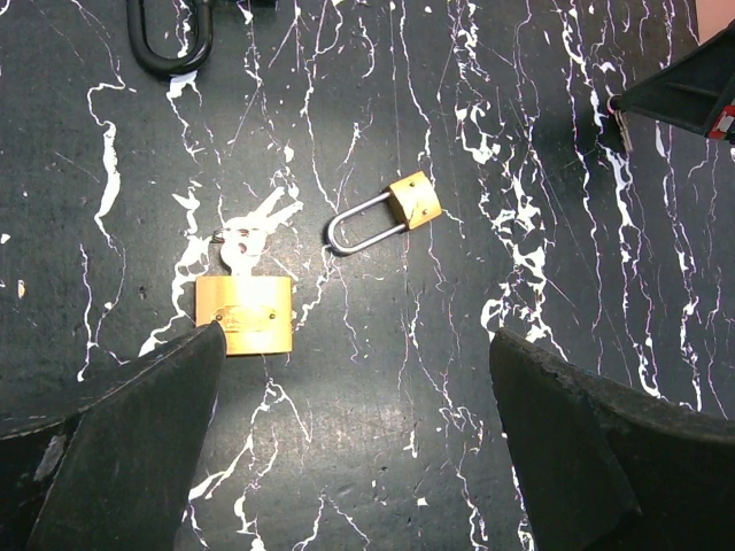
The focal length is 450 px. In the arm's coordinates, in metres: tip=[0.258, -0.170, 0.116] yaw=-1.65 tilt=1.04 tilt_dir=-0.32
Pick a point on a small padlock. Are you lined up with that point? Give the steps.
Small padlock: at (411, 198)
Going straight down, the gripper lands at: (291, 333)
Gap right in the picture ≈ 0.071 m
Gap up in the picture ≈ 0.080 m
Picture right, in the arm's axes = (cos(yaw), sin(yaw)) = (cos(-1.65), sin(-1.65)) = (-0.079, -0.997)
Picture up, in the arm's axes = (-sin(yaw), cos(yaw)) = (0.997, -0.079)
Move = gap right · picture right + gap up · picture up = 0.071 · (-0.079, -0.997) + 0.080 · (0.997, -0.079) = (0.074, -0.077) m
New position = tip + move = (0.258, -0.170) + (0.074, -0.077) = (0.332, -0.247) m
Distance to move = √(0.074² + (-0.077)²) = 0.107 m
Lined up (within 0.02 m)? 0.107 ≥ 0.02, so no
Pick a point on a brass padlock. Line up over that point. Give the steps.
Brass padlock: at (250, 304)
Going straight down, the gripper lands at: (291, 333)
Gap right in the picture ≈ -0.021 m
Gap up in the picture ≈ 0.014 m
Picture right, in the arm's axes = (cos(yaw), sin(yaw)) = (cos(-1.65), sin(-1.65)) = (-0.079, -0.997)
Picture up, in the arm's axes = (-sin(yaw), cos(yaw)) = (0.997, -0.079)
Move = gap right · picture right + gap up · picture up = -0.021 · (-0.079, -0.997) + 0.014 · (0.997, -0.079) = (0.016, 0.020) m
New position = tip + move = (0.258, -0.170) + (0.016, 0.020) = (0.274, -0.150) m
Distance to move = √(0.016² + 0.020²) = 0.026 m
Lined up before the move (within 0.02 m)? 0.026 ≥ 0.02, so no
